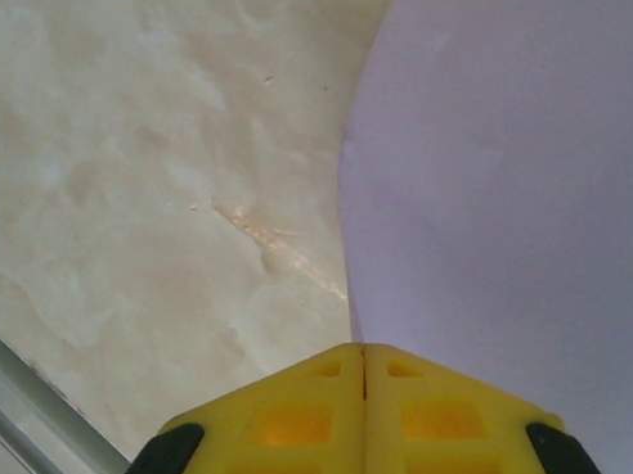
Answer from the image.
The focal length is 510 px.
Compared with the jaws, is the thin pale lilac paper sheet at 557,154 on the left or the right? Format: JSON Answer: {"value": "right"}
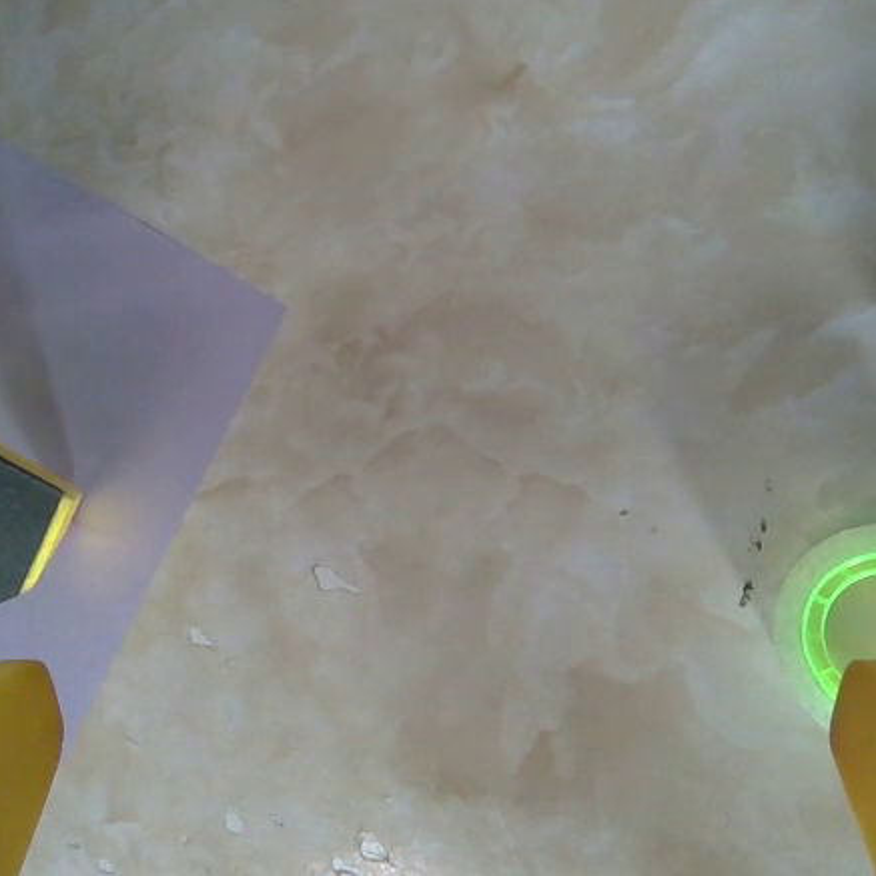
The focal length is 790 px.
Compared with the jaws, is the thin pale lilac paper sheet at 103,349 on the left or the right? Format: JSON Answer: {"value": "left"}
